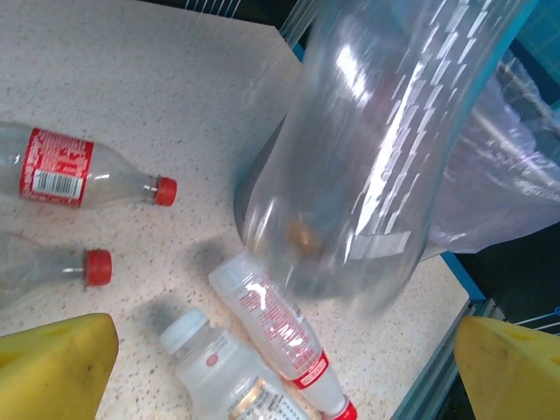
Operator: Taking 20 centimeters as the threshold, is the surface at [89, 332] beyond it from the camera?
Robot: No
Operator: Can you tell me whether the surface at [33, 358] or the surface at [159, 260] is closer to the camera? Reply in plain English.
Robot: It looks like the surface at [33, 358] is nearer.
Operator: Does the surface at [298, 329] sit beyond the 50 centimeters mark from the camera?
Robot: No
